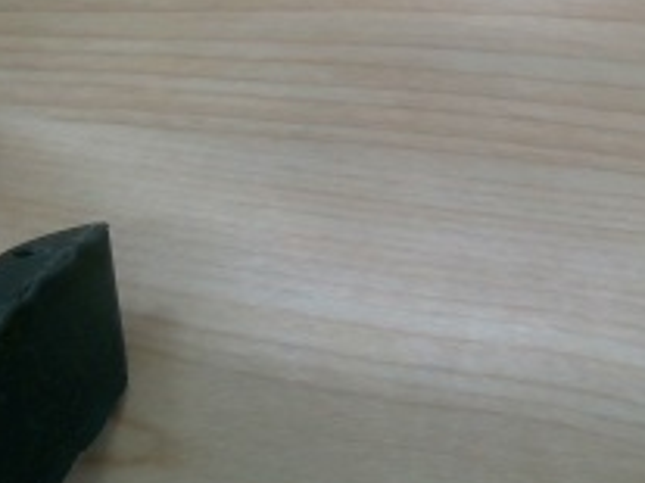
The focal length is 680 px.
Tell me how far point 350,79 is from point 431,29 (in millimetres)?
20

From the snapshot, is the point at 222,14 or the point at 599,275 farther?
the point at 222,14

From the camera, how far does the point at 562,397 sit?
0.102 meters

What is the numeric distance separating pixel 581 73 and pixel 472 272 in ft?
0.157

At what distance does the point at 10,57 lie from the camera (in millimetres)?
144

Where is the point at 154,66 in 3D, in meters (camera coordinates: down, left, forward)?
(-0.035, 0.034, 0.139)

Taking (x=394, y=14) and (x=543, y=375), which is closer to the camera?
(x=543, y=375)

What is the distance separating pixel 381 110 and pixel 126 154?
4.9 cm

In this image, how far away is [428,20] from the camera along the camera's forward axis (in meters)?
0.136

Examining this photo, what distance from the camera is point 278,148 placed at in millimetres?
128

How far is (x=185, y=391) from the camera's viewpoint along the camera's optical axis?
11.0cm

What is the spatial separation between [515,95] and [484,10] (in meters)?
0.022

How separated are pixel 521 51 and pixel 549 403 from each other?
6.9 cm

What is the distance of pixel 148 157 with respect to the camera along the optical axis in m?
0.131

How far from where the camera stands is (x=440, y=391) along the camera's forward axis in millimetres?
107

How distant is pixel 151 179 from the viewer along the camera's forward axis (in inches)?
5.05

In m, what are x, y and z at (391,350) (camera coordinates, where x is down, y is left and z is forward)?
(0.018, -0.011, 0.111)

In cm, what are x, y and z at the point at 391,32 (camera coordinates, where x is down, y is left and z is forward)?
(-4.3, -1.4, 13.6)

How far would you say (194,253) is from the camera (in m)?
0.121

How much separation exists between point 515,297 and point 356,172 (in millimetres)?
36
